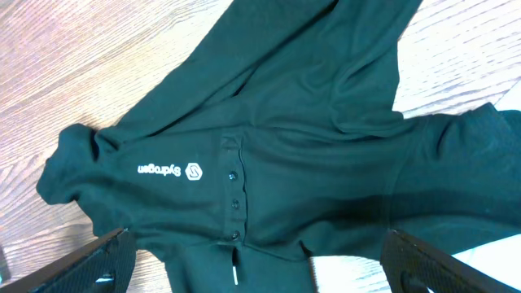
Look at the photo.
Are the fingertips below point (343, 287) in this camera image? No.
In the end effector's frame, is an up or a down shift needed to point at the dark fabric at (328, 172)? The gripper should go down.
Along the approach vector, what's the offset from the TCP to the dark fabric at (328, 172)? About 18.5 centimetres.
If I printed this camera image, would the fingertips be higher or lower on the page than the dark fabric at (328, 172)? In the camera image, the fingertips appear lower than the dark fabric at (328, 172).
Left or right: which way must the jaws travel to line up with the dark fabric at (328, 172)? Right for the dark fabric at (328, 172).
